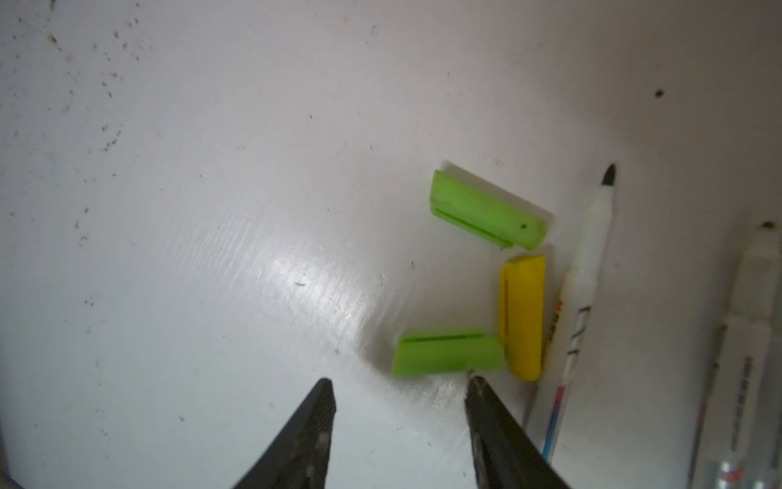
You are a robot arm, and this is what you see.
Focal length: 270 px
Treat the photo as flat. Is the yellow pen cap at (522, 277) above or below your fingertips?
above

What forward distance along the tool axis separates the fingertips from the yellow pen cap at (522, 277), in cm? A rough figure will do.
2 cm

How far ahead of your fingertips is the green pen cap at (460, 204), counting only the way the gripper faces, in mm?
28 mm

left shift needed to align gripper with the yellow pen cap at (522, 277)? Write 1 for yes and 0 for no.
0

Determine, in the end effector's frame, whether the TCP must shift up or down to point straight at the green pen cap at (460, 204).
up

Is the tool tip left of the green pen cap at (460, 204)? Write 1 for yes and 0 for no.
1

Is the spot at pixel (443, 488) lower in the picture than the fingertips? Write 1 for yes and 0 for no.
1

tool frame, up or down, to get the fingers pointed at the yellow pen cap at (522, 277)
up

